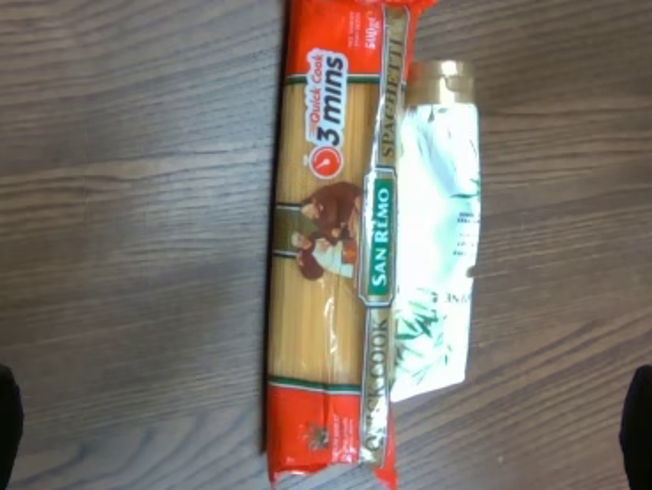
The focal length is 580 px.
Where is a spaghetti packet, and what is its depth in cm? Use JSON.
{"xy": [354, 25], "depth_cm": 33.3}
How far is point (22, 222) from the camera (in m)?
0.330
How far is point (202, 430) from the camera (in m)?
0.355
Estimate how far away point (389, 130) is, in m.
0.337
